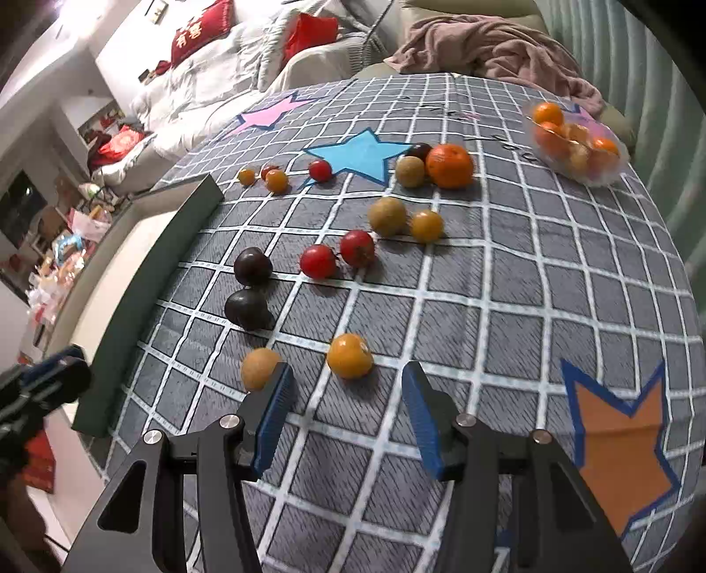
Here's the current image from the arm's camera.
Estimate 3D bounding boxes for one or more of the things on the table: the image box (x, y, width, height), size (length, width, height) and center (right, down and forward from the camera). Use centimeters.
1. yellow cherry tomato: [327, 333, 46, 46]; [2.0, 2.0, 1.9]; [-0.1, 3.6, 13.0] cm
2. black round fruit: [224, 289, 47, 41]; [2.4, 2.2, 2.0]; [-6.4, 1.5, 15.9] cm
3. red cherry tomato: [340, 230, 35, 37]; [2.0, 1.5, 2.0]; [0.3, -2.0, 16.6] cm
4. brown round fruit: [410, 209, 34, 34]; [2.0, 1.6, 1.7]; [4.8, -3.7, 16.9] cm
5. red cherry tomato: [300, 245, 37, 34]; [2.1, 1.6, 1.7]; [-2.1, -1.3, 16.9] cm
6. brown round fruit: [368, 197, 39, 40]; [2.4, 1.9, 2.2]; [2.4, -4.4, 17.6] cm

